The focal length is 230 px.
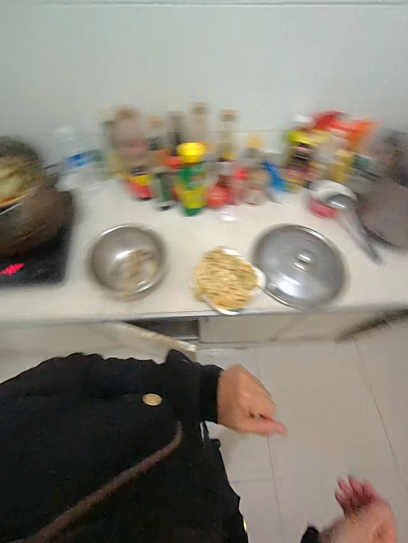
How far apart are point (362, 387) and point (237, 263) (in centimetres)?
99.1

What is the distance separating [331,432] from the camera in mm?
1089

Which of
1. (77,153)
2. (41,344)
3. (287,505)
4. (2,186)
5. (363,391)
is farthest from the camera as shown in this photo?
(363,391)

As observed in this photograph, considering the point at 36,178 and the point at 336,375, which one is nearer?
the point at 36,178

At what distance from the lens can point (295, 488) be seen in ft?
3.310

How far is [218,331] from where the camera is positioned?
126.0 cm

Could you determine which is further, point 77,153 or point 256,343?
point 256,343

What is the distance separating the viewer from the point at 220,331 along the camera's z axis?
4.137ft

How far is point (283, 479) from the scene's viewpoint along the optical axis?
1024mm

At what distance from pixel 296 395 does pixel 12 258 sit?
129.6 cm

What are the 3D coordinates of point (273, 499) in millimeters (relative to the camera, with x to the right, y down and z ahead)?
(296, 977, 984)

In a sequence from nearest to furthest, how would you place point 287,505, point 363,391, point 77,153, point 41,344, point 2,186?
point 2,186
point 77,153
point 41,344
point 287,505
point 363,391

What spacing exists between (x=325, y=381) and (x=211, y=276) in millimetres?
910

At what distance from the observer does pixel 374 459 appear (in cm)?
100.5

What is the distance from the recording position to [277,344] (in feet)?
3.942

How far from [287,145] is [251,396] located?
775 mm

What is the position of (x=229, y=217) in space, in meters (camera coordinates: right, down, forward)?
(0.094, -0.200, 0.849)

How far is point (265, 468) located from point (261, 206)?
3.765 ft

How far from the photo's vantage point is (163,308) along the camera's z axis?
33.00 inches

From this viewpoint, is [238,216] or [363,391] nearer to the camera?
[238,216]

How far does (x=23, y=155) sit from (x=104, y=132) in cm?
27.8

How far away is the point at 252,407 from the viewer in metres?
0.290

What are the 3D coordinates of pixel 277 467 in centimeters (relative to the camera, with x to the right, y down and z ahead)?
(33.2, 89.2, 104.4)
